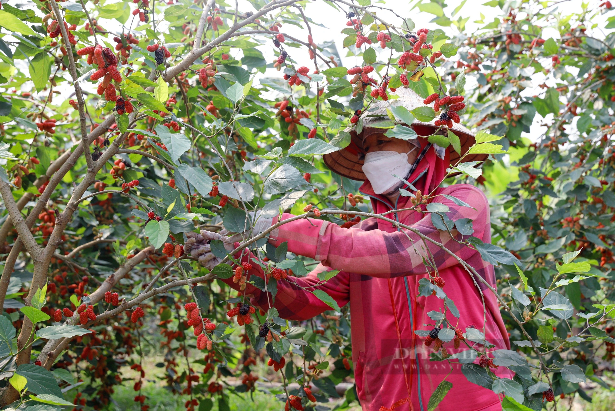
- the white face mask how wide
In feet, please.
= 0.5
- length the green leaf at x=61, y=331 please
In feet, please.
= 0.3
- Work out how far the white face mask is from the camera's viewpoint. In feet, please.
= 5.4
